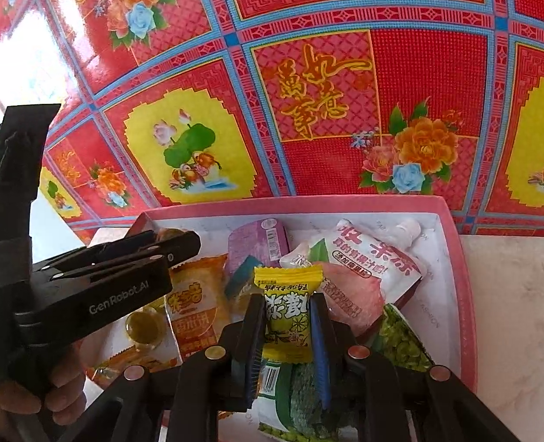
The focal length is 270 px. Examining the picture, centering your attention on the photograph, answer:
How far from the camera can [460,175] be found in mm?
145

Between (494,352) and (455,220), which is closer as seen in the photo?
(494,352)

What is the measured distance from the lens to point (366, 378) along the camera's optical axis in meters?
0.061

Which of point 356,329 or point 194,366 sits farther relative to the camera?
point 356,329

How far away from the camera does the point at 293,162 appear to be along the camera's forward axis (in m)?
0.182

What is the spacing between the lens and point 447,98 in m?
0.113

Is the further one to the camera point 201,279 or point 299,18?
point 201,279

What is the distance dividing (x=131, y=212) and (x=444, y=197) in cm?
31.8

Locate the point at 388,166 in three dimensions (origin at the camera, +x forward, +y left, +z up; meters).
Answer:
(0.161, -0.076, 0.036)

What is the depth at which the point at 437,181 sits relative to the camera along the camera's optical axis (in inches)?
6.09

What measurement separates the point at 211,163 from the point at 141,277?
0.115 m

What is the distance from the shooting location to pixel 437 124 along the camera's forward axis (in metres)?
0.128

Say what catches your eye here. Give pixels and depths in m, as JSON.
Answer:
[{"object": "green pea packet", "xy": [302, 415], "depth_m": 0.093}, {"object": "orange biscuit packet", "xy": [198, 310], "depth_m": 0.149}, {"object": "yellow lemon-print candy packet", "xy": [289, 310], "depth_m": 0.111}]

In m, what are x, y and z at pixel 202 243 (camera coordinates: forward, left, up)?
(0.245, 0.066, -0.020)

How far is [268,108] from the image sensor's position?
155 mm

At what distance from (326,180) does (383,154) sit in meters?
0.046

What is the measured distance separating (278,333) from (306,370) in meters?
0.022

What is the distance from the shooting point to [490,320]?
118 millimetres
